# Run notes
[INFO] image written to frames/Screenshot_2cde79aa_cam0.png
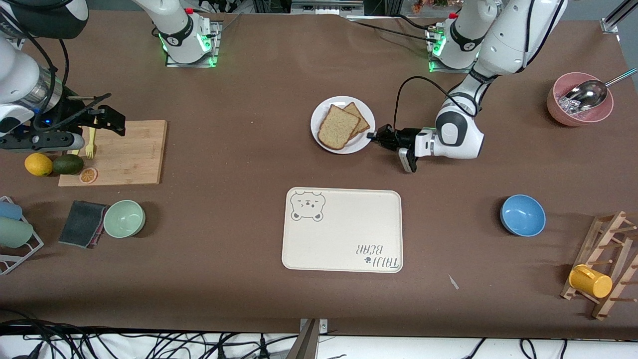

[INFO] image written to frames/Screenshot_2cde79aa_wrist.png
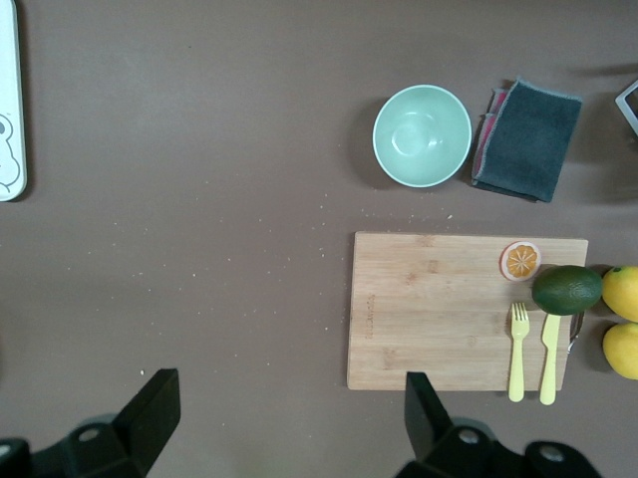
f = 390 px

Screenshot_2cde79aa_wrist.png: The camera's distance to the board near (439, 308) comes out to 54.7 cm.
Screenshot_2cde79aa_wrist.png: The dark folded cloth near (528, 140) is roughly 12.0 cm across.
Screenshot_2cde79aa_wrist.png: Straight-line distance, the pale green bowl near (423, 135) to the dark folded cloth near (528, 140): 13.8 cm.
